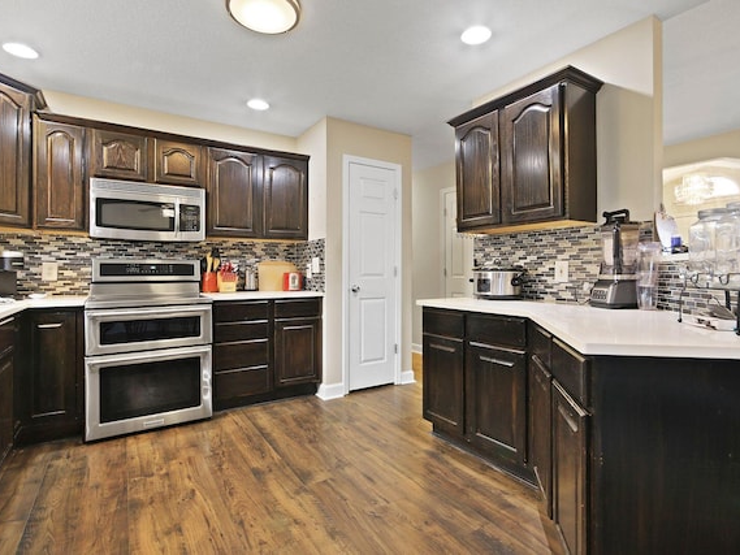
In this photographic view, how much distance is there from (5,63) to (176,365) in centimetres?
231

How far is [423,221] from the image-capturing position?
569 cm

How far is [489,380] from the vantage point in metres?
2.26

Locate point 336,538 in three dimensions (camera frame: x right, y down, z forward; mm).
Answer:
(-139, 1079, 1685)

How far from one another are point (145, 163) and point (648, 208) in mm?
3480

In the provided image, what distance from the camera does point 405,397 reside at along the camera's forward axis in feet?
11.8

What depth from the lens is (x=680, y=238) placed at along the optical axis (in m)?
1.86

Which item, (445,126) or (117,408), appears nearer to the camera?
(117,408)

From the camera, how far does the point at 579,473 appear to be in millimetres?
1285

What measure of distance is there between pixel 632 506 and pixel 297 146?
3935mm

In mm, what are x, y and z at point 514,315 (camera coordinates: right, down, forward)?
(747, 195, 2094)

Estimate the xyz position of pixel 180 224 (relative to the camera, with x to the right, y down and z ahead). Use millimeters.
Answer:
(-1547, -435, 3355)

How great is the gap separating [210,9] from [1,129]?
1.64 metres

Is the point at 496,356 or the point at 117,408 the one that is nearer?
the point at 496,356

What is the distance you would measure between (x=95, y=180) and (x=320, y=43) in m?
1.95

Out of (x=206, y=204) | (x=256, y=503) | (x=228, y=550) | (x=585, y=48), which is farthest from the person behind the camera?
(x=206, y=204)

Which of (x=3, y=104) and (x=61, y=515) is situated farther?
(x=3, y=104)

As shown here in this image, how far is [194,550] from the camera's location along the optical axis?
1620 millimetres

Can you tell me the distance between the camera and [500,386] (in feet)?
7.19

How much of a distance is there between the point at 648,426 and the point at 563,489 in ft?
1.53

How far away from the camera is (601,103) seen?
240cm

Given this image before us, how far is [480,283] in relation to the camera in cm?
277

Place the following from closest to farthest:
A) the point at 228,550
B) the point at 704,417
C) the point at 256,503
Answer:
the point at 704,417
the point at 228,550
the point at 256,503
